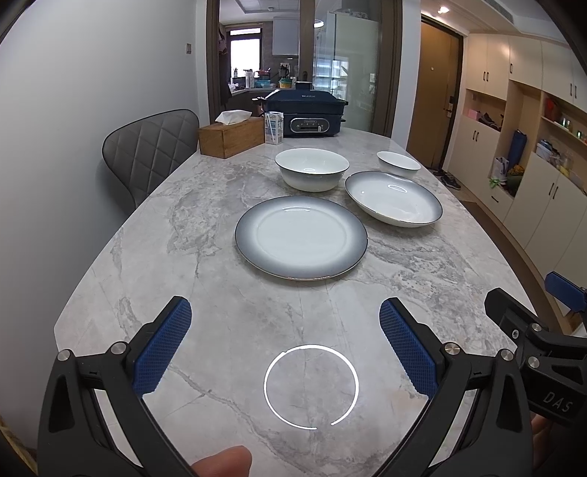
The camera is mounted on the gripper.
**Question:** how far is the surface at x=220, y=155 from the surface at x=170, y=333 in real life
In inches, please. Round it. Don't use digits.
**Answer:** Twenty-five inches.

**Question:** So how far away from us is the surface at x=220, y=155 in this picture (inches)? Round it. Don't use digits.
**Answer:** Twenty-five inches.

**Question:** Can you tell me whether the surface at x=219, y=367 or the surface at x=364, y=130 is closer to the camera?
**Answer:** The surface at x=219, y=367.

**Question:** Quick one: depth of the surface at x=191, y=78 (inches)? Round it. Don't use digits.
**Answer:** Fifty-two inches.

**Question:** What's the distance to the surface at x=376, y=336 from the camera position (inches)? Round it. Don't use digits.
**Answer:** Nine inches.

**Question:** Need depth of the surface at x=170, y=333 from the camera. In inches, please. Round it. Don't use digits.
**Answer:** Three inches.

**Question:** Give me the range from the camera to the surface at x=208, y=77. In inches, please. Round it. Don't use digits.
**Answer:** Fifty-six inches.

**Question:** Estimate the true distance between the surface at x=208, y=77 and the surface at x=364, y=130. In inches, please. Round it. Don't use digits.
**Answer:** Fifty-nine inches.

